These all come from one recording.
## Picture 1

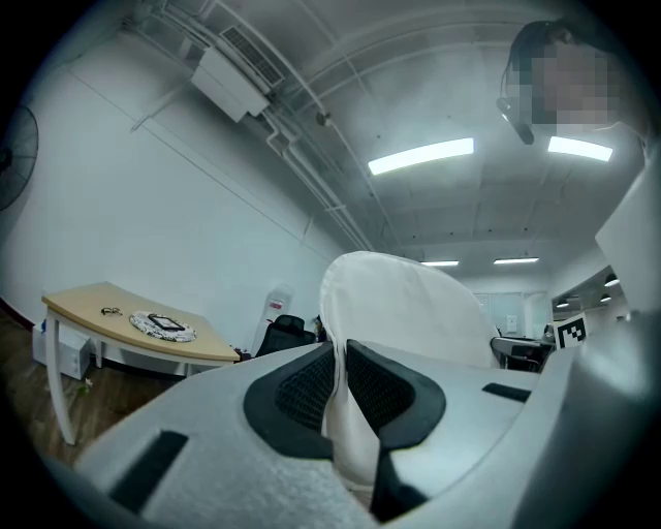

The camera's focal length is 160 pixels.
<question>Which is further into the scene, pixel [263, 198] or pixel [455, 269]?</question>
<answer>pixel [455, 269]</answer>
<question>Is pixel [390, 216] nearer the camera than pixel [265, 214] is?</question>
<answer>no</answer>
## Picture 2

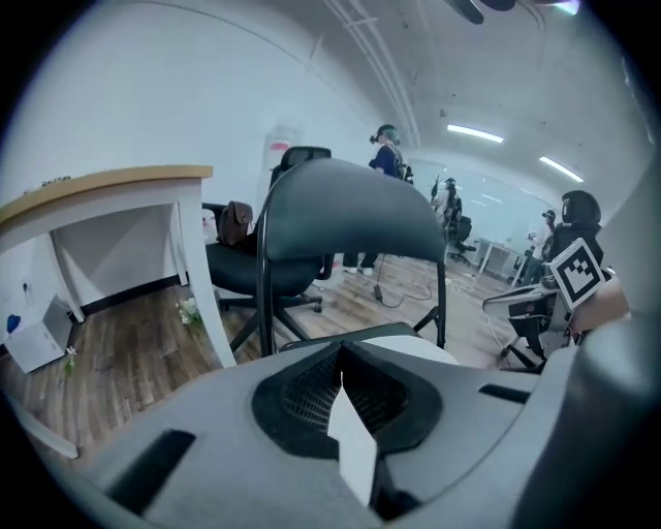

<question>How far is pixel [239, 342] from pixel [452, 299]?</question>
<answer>1.92 meters</answer>
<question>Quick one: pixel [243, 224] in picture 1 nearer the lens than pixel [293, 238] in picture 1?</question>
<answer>yes</answer>
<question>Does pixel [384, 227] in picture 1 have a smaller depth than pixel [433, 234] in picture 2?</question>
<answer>no</answer>
